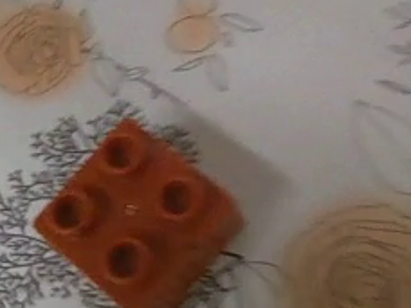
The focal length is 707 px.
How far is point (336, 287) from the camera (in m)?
0.152
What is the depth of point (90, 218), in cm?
14.2
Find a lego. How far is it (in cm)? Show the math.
Pixel: (139, 215)
Opposite edges: (79, 169), (203, 274)
Apparent span = sqrt((203 - 79)**2 + (274 - 169)**2) = 162 px
True span ~ 3.5 cm
Distance from the camera = focal length * true span / apparent span = 707 * 3.5 / 162 = 15.3 cm
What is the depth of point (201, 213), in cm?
14.1
